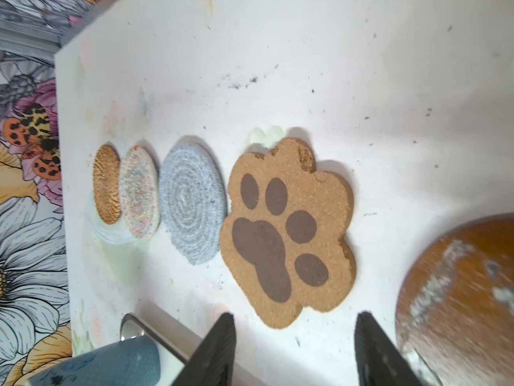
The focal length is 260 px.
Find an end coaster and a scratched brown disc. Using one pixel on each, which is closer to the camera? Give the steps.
End coaster: at (191, 189), depth ~ 24.3 cm
Scratched brown disc: at (106, 168), depth ~ 37.6 cm
Depths: 24.3 < 37.6
Closer to the camera: end coaster
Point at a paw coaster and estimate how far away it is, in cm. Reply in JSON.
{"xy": [287, 257], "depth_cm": 17.7}
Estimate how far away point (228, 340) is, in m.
0.080
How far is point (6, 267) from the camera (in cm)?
53.7
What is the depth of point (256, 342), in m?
0.211
